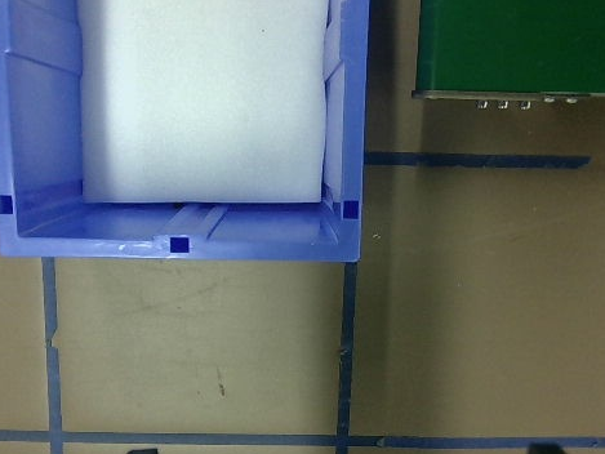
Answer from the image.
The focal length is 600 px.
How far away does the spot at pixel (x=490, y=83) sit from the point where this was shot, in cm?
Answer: 38.3 cm.
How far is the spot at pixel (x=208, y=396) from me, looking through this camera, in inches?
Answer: 19.2 in.
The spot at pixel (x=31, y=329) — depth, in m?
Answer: 0.475 m.
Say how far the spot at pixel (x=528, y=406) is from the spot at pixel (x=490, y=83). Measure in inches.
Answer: 10.8 in.
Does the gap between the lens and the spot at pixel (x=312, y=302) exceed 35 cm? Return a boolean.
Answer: True
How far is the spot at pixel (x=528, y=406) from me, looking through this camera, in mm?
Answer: 495 mm.
